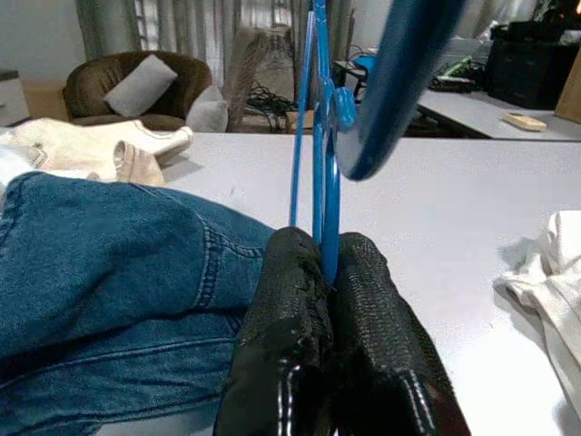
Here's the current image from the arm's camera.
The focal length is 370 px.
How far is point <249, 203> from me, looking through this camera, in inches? 16.1
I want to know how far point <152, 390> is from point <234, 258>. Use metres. 0.084
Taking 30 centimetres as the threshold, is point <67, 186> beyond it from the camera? No.
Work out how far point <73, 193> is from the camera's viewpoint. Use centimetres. 19.7
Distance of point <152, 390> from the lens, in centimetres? 19.8
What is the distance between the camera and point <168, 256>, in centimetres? 19.8
